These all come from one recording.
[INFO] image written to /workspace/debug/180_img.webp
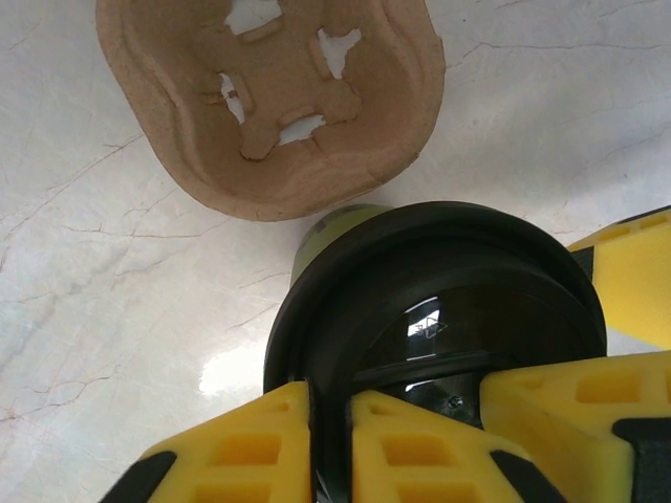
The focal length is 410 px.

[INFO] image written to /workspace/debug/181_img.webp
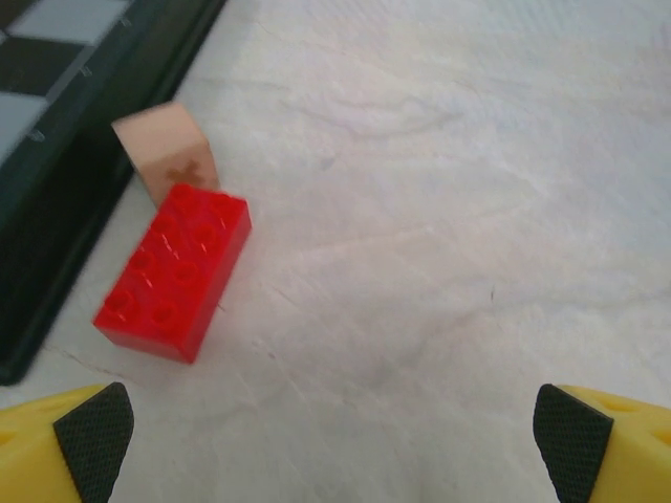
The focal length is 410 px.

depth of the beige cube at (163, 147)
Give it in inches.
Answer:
The depth is 6.4 inches.
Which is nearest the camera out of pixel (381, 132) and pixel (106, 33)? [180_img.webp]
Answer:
It looks like pixel (106, 33) is nearer.
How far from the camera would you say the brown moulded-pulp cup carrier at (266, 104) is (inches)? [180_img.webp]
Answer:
The camera is 7.1 inches from the brown moulded-pulp cup carrier at (266, 104).
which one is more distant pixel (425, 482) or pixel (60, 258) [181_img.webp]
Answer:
I'd go with pixel (60, 258).
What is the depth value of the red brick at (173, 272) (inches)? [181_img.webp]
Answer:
5.6 inches or so.
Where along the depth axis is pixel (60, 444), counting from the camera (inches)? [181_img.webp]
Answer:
The depth is 2.8 inches.
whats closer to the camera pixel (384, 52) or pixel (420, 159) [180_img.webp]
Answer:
That would be pixel (384, 52).
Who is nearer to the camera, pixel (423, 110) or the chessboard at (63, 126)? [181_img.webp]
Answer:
The chessboard at (63, 126), by the look of it.
